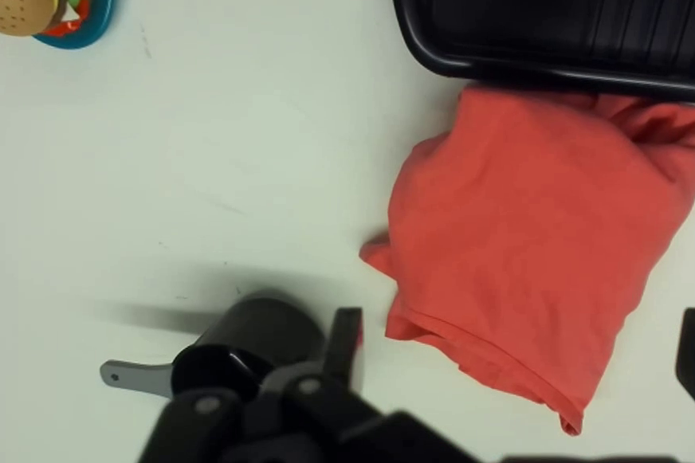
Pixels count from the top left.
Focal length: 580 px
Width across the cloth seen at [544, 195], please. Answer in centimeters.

It's about 17 centimeters across.

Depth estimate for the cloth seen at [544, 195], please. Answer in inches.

14 inches or so.

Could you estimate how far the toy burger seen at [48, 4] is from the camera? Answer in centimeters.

Depth: 38 centimeters.

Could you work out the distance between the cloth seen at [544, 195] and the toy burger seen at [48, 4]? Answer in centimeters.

Straight line: 34 centimeters.

